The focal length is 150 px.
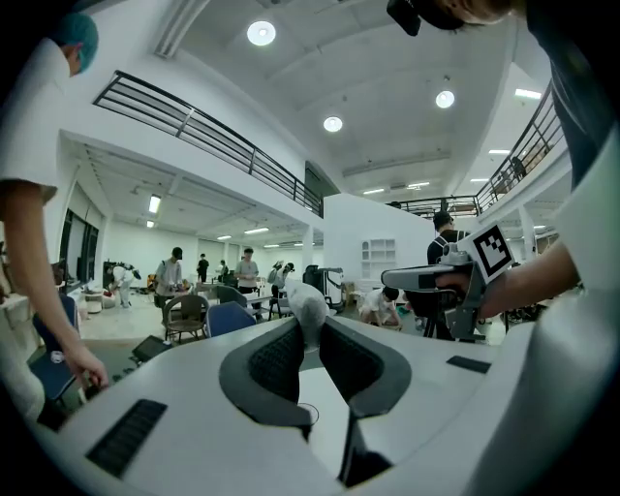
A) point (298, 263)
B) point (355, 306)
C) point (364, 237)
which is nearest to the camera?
point (355, 306)

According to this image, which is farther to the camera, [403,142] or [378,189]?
[378,189]

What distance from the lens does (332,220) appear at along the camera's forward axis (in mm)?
5598

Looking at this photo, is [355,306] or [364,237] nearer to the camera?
[355,306]

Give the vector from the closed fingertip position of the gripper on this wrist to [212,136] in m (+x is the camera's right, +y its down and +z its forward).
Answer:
(-1.964, -2.256, 2.078)

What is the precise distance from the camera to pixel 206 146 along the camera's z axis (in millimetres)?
2156

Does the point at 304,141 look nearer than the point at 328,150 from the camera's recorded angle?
Yes

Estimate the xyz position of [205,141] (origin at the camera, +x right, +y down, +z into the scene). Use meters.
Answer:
(-1.997, -1.992, 2.084)

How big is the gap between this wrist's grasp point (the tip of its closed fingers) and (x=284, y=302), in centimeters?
228.1

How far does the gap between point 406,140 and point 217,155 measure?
8078 mm

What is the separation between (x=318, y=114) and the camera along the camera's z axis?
4.621 metres

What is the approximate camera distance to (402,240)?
418.8cm

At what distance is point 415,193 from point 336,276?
10286 millimetres

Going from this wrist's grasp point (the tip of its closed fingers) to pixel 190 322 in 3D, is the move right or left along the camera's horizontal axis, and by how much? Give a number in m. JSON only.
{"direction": "left", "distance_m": 1.584}

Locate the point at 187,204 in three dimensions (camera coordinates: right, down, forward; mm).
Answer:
(-3482, -1172, 3346)

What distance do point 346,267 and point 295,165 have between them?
4.120 meters

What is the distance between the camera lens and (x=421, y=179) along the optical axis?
27.141 feet

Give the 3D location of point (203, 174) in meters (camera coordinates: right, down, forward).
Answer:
(-1.787, -1.198, 1.993)

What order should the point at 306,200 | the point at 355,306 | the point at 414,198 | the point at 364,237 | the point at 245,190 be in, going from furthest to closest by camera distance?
the point at 414,198 > the point at 306,200 > the point at 364,237 > the point at 355,306 > the point at 245,190

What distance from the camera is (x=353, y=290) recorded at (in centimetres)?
444.6

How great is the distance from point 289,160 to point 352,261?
409.8cm

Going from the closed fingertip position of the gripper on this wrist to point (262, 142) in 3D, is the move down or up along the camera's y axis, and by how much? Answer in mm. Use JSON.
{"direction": "up", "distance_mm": 2950}

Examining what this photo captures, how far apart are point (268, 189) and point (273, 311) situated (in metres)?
2.712

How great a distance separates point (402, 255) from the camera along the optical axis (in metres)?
4.096

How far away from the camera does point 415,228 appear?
13.527ft

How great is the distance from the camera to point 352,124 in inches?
198.89

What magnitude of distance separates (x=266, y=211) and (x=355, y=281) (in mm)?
3559
